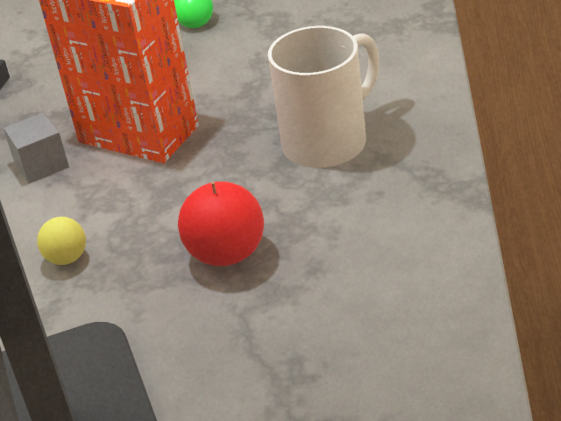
By my estimate, the ball at <61, 240> is 1004 millimetres from the camera.
Looking through the camera, the spot at <26, 344> is about 771 millimetres away.
Of the cube at <36, 147> and the spot at <111, 388>, the one nearer the lens is the spot at <111, 388>.
